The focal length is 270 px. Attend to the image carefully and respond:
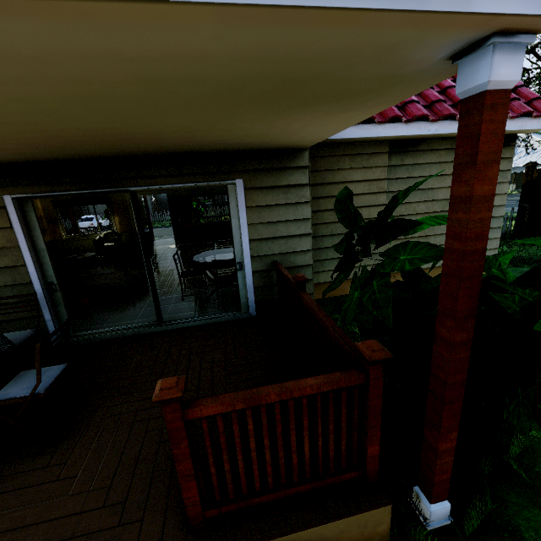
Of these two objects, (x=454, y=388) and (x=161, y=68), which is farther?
(x=454, y=388)

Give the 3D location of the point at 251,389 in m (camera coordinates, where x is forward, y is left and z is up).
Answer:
(1.54, 0.11, -0.67)

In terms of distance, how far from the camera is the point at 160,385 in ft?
4.54

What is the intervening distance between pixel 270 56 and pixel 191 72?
0.37 metres

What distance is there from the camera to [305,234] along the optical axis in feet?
14.0

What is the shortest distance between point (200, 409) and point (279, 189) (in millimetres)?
3246

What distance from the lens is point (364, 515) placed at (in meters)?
1.71

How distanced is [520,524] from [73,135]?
4352mm

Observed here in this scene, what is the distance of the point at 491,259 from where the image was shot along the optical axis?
2143 millimetres

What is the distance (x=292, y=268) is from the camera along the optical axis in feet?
14.4

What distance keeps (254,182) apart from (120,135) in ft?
6.30

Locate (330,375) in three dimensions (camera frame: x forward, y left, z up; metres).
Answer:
(1.60, -0.36, -0.62)

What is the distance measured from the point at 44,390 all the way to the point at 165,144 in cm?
252

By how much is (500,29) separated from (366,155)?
448 centimetres

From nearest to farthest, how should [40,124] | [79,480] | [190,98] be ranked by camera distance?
[190,98]
[40,124]
[79,480]

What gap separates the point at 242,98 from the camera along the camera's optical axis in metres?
1.60

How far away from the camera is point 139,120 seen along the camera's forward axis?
6.17ft

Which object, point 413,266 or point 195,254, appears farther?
point 195,254

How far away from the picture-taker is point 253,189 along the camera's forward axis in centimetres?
393

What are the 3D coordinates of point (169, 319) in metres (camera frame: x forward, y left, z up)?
(4.56, 1.70, -0.82)

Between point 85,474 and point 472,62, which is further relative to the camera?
point 85,474

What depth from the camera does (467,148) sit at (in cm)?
127

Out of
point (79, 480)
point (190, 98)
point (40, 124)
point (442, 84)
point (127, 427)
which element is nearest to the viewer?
point (190, 98)
